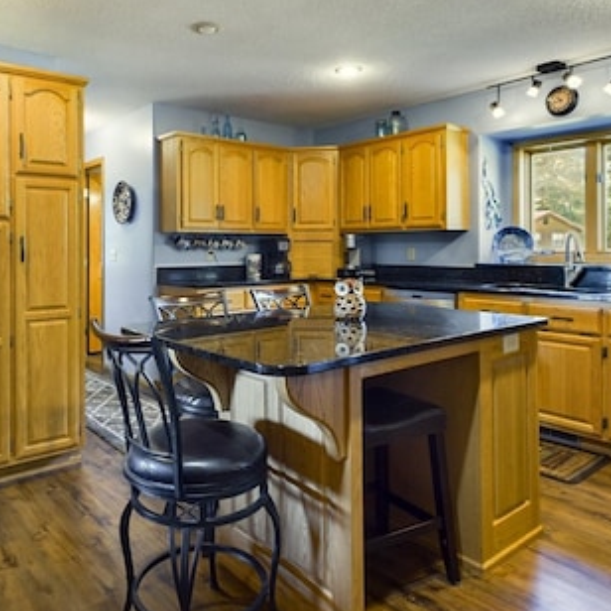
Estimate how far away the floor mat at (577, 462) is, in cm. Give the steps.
Opposite edges: (539, 444), (607, 461)
Physical size: about 38.8 cm
Apparent size = sqrt((607 - 539)^2 + (461 - 444)^2) = 70 px
Focal length: about 610 px
Depth = focal length * physical size / apparent size = 610 * 38.8 / 70 = 338.1 cm
